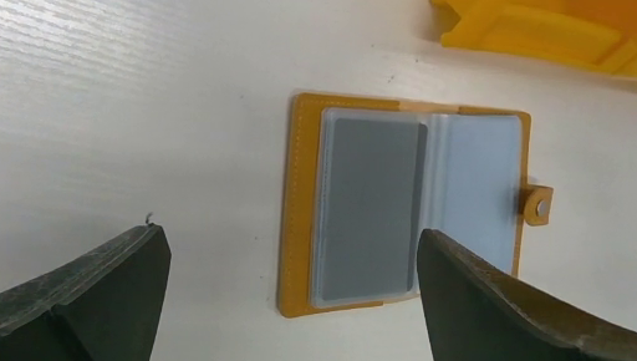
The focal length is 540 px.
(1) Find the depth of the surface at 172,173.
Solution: about 21.9 cm
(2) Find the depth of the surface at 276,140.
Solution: about 24.0 cm
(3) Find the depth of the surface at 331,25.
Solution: about 24.6 cm
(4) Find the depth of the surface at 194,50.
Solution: about 21.6 cm
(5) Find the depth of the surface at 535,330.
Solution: about 7.8 cm
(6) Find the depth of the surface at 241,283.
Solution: about 24.1 cm
